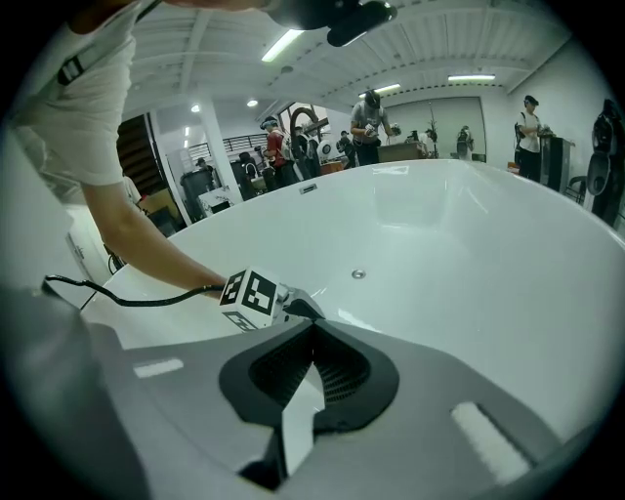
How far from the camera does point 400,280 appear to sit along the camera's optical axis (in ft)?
1.928

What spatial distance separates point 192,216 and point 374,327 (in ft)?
9.747

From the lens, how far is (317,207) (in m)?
0.670

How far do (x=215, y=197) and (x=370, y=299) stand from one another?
2.183 meters

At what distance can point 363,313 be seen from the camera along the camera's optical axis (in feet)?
1.688

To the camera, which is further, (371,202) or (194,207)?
(194,207)

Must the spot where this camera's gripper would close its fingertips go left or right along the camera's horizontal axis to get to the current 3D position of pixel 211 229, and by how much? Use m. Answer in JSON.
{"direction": "left", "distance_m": 0.300}

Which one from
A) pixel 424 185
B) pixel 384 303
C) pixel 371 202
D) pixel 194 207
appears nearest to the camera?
pixel 384 303

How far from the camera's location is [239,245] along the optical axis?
45.4 cm

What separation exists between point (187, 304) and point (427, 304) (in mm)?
810

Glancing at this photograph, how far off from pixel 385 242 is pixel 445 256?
1.161 feet

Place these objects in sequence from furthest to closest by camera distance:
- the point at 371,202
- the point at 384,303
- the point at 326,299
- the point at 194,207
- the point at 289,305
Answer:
1. the point at 194,207
2. the point at 371,202
3. the point at 326,299
4. the point at 384,303
5. the point at 289,305

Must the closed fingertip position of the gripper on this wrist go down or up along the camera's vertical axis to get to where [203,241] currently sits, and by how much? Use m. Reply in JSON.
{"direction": "up", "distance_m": 0.067}

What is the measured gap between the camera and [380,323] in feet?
1.506

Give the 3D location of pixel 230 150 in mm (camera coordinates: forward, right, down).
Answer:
(6245, -4342, -4987)

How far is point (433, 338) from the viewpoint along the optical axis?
334mm

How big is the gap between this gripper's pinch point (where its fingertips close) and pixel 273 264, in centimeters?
47.0

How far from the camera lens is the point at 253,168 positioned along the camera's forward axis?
2615 mm

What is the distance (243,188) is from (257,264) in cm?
251.3

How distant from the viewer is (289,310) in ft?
0.899

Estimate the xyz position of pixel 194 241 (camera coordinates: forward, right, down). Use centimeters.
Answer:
(35.4, -34.4, -1.4)

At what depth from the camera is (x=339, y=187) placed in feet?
2.503

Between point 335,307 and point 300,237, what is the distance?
1.075 feet

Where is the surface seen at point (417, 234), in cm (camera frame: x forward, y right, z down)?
(82.5, 65.8, -7.5)

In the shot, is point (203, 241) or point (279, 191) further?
point (279, 191)

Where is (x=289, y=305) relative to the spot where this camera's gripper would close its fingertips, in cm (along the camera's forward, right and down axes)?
(16.6, -4.1, 6.1)

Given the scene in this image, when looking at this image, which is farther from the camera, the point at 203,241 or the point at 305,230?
the point at 305,230
